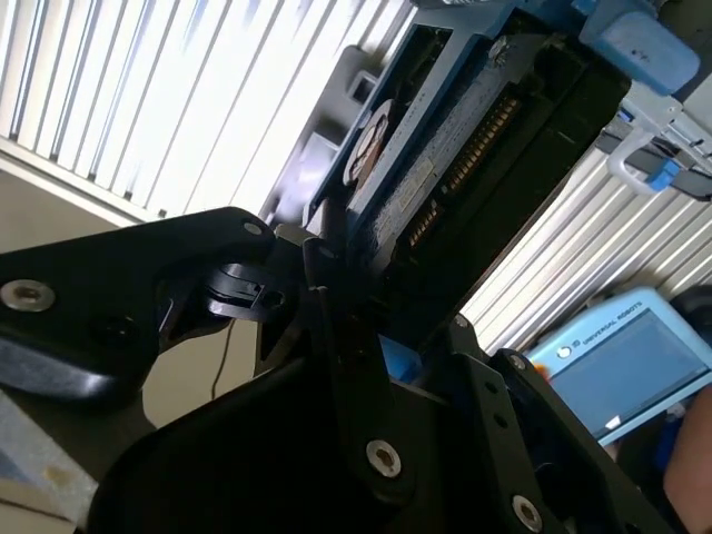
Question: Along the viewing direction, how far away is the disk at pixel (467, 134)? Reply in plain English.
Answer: The depth of the disk at pixel (467, 134) is 10.6 cm.

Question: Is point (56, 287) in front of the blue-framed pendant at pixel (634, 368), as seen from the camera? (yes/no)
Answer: Yes

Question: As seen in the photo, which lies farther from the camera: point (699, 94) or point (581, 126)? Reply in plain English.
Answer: Of point (699, 94) and point (581, 126), the more distant from the viewpoint is point (699, 94).

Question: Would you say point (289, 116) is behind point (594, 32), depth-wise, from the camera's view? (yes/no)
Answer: Yes

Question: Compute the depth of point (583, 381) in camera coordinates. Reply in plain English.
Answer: From the look of it, point (583, 381) is 56.6 cm from the camera.

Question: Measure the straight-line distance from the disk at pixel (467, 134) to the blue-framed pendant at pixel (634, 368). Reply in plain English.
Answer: Straight-line distance, the disk at pixel (467, 134) to the blue-framed pendant at pixel (634, 368): 58.9 cm.

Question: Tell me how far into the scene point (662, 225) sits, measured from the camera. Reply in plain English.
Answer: In this image, the depth of point (662, 225) is roughly 49.5 cm.

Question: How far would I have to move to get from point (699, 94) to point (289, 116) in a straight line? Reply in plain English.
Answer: From point (699, 94) to point (289, 116) it is 32.9 cm.

